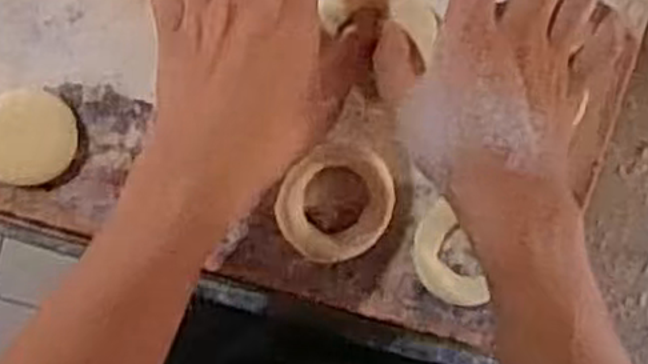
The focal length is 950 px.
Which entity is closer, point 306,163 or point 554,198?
point 554,198

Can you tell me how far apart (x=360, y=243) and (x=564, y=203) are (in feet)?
0.411

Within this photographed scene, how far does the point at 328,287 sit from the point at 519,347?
0.124m

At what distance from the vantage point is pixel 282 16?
42.8 centimetres

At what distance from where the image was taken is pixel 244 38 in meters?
0.427

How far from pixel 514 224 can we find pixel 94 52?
237mm

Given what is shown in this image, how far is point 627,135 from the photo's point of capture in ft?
1.934

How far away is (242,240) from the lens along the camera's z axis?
52.0cm

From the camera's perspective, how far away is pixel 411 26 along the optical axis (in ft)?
1.684

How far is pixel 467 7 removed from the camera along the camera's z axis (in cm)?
44.9

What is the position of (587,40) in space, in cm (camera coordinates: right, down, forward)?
(13.1, -7.0, 47.4)

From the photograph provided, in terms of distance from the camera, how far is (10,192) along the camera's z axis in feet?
1.670

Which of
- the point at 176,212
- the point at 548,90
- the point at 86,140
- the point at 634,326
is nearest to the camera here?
the point at 176,212

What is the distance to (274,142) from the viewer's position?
1.388 ft

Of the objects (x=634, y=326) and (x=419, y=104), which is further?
(x=634, y=326)

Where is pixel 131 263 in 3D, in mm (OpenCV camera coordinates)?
(-84, 36, 414)

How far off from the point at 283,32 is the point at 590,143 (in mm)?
203

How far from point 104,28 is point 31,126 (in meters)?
0.064

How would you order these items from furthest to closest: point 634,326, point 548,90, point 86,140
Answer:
point 634,326 → point 86,140 → point 548,90

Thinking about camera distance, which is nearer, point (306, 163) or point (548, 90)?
point (548, 90)

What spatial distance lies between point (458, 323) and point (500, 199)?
0.407 ft

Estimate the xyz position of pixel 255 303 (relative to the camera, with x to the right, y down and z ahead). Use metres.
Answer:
(-0.042, 0.074, 0.576)

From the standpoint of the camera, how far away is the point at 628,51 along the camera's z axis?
1.746 ft
